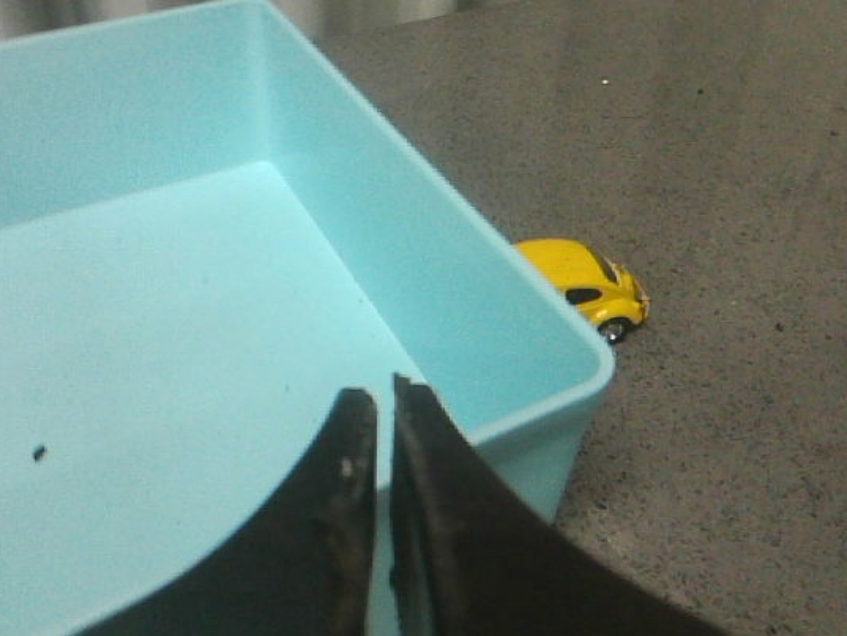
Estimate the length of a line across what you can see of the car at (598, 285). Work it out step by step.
Real span: about 5.7 cm
Edges: (552, 239), (639, 326)
Span in the image = sqrt((639 - 552)^2 + (326 - 239)^2) = 123 px
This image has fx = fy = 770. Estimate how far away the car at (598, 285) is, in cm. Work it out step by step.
Depth = focal length * real span / span in the image = 770 * 5.7 / 123 = 35.7 cm
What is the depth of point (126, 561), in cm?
28.5
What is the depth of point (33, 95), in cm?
39.2
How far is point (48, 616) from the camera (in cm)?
26.9
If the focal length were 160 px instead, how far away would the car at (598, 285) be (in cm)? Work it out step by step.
Depth = focal length * real span / span in the image = 160 * 5.7 / 123 = 7.4 cm
